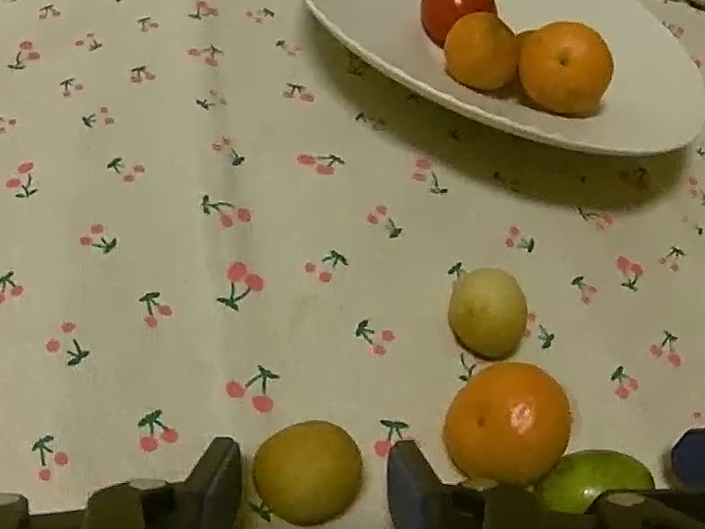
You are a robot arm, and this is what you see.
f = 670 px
If the arm on the image's right takes whichever of the two is further right, which does it take, the green-yellow fruit located at x=306, y=465 or the red tomato located at x=447, y=2?

The red tomato

To widen the gap between the red tomato located at x=447, y=2 and the green-yellow fruit located at x=306, y=465 by nudging only the green-yellow fruit located at x=306, y=465, which side of the green-yellow fruit located at x=306, y=465 do you touch, right or left, in the camera's view?

Right

Sweeping a ruler's edge top-to-bottom across the picture, which object does it meet first, the green-yellow fruit located at x=306, y=465 or the yellow fruit located at x=486, y=303?

The yellow fruit

